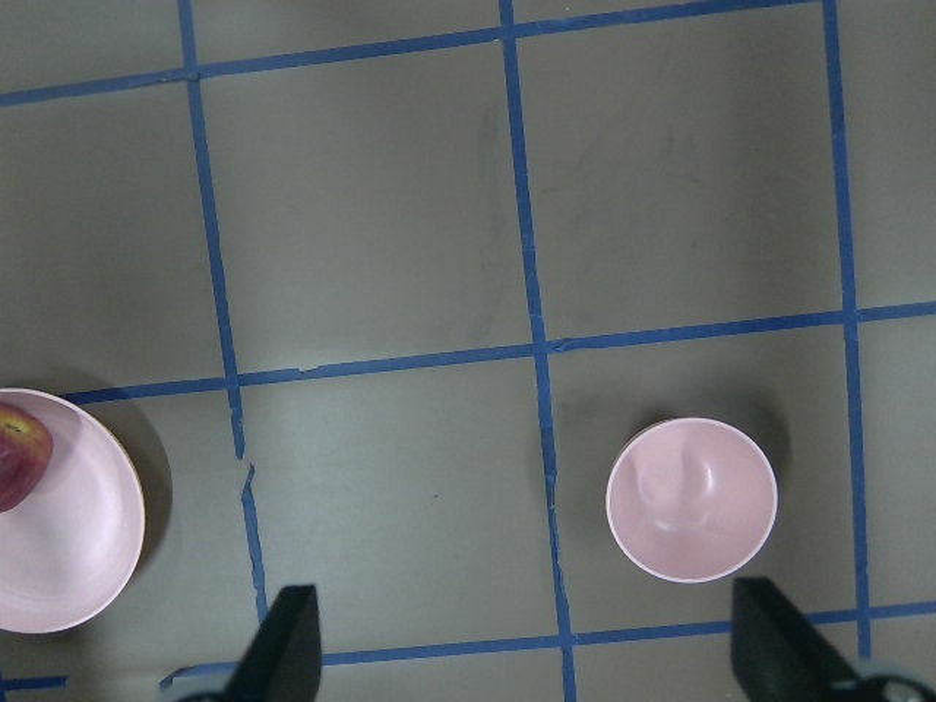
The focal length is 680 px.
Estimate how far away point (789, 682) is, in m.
0.120
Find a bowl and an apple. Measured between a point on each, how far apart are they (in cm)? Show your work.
Bowl: at (73, 537), depth ≈ 55.0 cm
Apple: at (24, 435), depth ≈ 50.2 cm
Difference in the image plane ≈ 8.9 cm
Depth difference = 55.0 - 50.2 = 4.8 cm
Straight-line distance = √(difference in the image plane² + depth difference²) = √(8.9² + 4.8²) = 10.1 cm
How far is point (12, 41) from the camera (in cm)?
52.1
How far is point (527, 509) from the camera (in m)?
0.541
